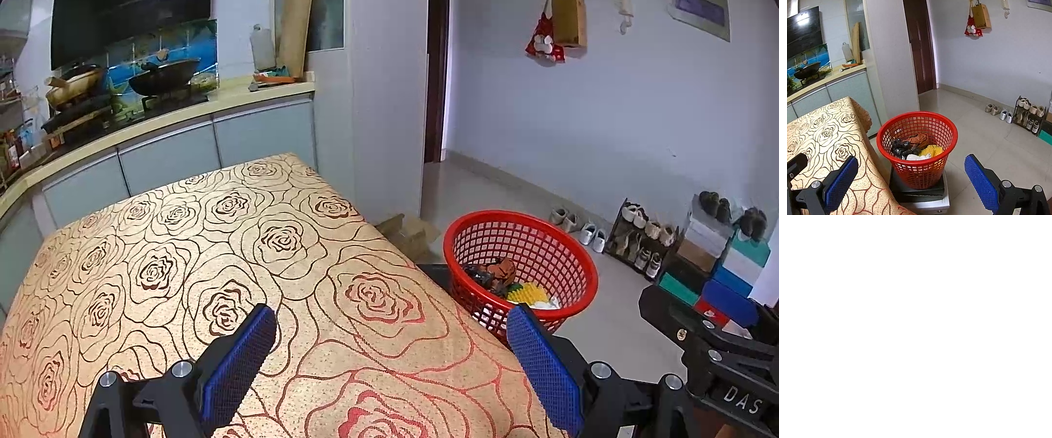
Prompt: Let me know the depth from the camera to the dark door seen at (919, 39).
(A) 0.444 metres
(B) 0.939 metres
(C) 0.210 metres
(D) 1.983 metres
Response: D

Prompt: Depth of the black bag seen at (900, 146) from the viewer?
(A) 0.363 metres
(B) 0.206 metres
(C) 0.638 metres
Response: A

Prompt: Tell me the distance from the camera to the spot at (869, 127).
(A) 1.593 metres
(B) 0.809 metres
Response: B

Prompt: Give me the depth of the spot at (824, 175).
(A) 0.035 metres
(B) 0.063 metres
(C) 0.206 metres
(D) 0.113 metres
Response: C

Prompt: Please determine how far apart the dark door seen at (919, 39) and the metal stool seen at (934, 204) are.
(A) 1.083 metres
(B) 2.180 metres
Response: B

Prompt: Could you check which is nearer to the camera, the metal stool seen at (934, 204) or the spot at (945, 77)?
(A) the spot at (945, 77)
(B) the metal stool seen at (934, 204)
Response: B

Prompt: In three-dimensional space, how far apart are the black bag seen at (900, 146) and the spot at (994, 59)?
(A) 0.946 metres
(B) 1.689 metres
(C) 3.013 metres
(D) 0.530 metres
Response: B

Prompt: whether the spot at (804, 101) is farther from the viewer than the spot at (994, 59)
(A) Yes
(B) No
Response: B

